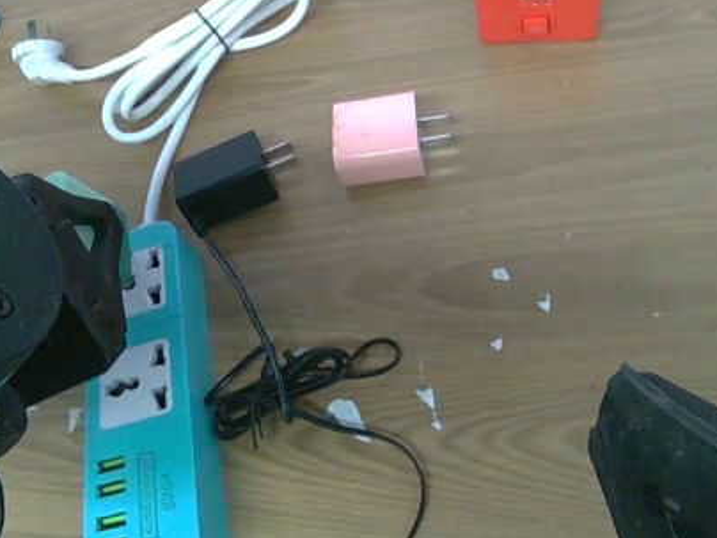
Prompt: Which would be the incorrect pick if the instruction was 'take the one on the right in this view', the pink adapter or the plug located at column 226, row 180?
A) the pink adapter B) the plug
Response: B) the plug

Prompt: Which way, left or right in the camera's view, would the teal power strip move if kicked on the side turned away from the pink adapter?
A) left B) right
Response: B) right

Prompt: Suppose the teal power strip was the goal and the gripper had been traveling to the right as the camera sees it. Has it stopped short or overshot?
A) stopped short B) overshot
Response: B) overshot

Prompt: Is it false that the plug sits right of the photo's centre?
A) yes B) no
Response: A) yes

